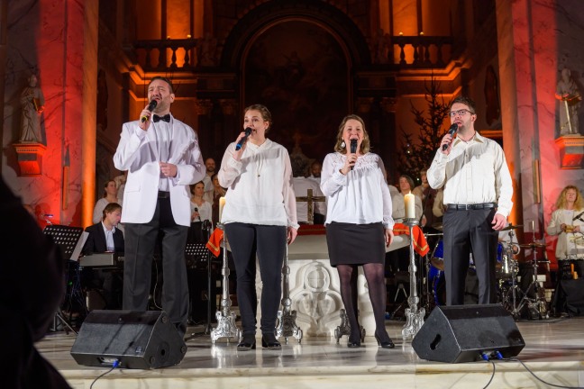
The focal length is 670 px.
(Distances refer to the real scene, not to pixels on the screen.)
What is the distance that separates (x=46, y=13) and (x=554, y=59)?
7702 millimetres

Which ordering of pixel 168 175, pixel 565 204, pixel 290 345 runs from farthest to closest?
1. pixel 565 204
2. pixel 290 345
3. pixel 168 175

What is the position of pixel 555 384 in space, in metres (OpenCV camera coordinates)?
(1.41, 1.01, 3.60)

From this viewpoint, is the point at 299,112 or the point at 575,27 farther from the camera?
the point at 299,112

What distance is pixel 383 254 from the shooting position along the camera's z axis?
4.79m

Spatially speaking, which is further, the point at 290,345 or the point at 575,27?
the point at 575,27

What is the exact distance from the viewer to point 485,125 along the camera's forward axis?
14.6m

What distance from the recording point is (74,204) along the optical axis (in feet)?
32.2

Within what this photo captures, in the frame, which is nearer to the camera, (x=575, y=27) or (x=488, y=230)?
(x=488, y=230)

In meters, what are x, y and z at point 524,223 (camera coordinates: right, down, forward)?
(3.46, 0.43, 10.02)

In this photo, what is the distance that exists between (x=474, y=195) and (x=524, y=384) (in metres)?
1.31

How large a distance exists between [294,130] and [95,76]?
6.59 meters

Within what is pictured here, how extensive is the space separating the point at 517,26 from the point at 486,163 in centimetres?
682

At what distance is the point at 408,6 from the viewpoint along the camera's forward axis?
18.3m

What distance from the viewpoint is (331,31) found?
1675 centimetres

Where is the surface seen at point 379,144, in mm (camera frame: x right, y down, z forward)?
(2108, -1200, 16188)

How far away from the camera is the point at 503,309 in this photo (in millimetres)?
3902

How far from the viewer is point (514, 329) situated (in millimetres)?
3826

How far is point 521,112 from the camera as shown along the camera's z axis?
1031 centimetres

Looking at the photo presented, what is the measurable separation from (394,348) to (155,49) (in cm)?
1425

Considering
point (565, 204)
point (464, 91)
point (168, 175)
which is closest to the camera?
point (168, 175)

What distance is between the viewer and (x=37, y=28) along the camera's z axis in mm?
10062

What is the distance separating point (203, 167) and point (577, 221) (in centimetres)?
656
